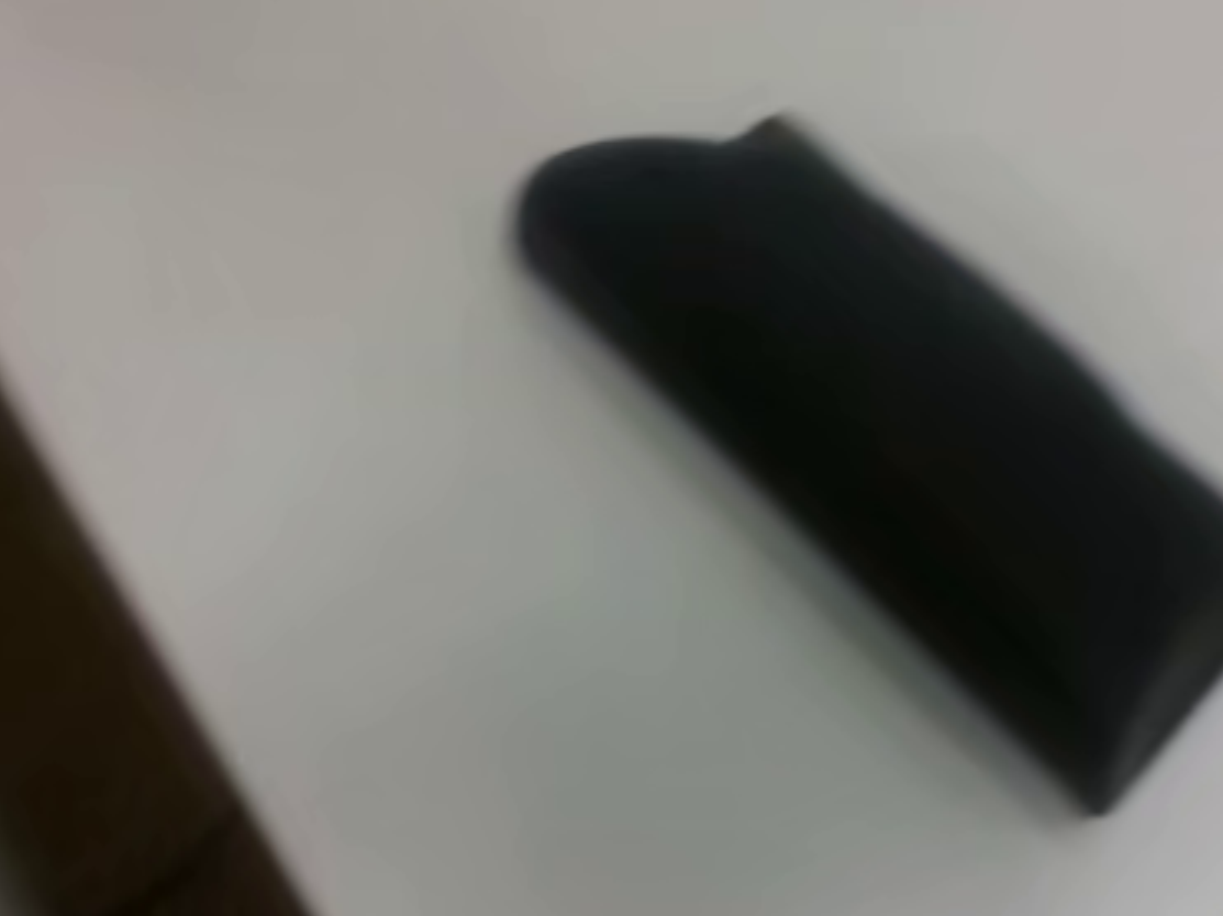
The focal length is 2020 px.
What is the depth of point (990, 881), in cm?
36.2
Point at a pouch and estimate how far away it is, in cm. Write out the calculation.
Location: (918, 449)
Endpoints: (792, 519), (1009, 298)
Span in pixels = √((1009 - 792)² + (519 - 298)²) = 310 px
Physical span ≈ 6.0 cm
Distance = focal length · physical span / span in pixels = 2020 · 6.0 / 310 = 39.1 cm
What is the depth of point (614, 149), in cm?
42.3
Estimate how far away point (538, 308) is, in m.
0.421
